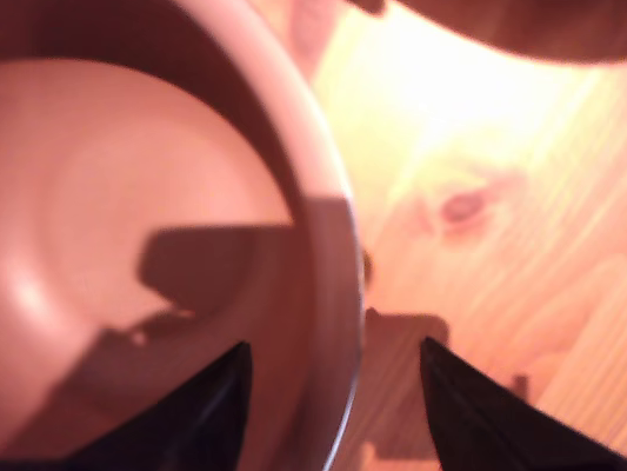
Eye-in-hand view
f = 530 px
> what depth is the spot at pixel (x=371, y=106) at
Approximately 21.6 cm
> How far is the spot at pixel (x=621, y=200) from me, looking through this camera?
Approximately 21.0 cm
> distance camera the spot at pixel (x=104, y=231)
Approximately 21.1 cm
